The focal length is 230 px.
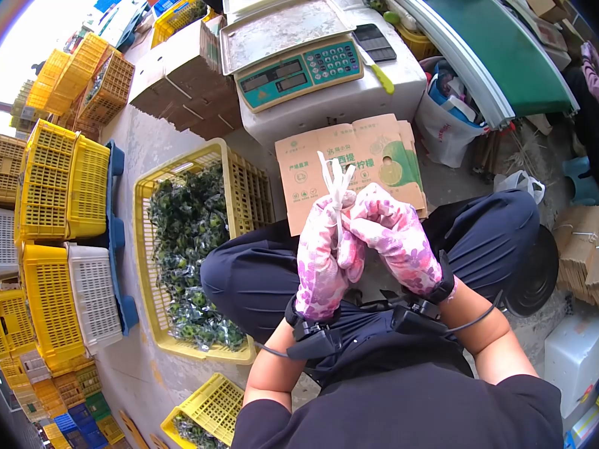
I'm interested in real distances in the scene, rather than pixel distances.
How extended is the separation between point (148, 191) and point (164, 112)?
0.981 feet

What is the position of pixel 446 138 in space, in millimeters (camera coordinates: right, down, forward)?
(463, -276, 587)

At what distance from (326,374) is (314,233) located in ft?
0.999

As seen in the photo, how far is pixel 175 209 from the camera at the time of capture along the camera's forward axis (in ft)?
2.477

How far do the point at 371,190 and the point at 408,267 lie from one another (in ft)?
0.320

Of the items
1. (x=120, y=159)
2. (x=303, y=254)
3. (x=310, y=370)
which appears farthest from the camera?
(x=120, y=159)

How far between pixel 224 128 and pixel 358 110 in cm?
56.9

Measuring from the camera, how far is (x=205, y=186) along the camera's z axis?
764 millimetres

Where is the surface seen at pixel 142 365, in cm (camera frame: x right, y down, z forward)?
(-106.4, 93.9, 106.7)

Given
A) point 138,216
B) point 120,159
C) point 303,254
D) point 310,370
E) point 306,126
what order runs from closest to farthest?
point 303,254 < point 310,370 < point 306,126 < point 138,216 < point 120,159

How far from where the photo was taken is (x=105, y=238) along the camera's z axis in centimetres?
100.4

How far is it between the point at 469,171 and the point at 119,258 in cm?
176.3

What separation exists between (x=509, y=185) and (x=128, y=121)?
7.099 ft

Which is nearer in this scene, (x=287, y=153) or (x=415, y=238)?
(x=415, y=238)

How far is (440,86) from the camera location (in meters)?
0.535

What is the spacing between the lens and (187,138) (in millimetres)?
1039

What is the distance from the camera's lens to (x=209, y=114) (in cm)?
76.7

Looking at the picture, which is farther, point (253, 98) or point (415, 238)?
point (253, 98)

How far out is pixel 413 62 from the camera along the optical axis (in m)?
0.454

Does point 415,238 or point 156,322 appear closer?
point 415,238

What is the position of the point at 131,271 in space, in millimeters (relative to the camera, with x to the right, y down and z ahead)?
(-1016, 273, 1104)

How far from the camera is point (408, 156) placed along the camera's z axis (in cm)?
43.9

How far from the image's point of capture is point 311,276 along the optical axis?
0.238 metres
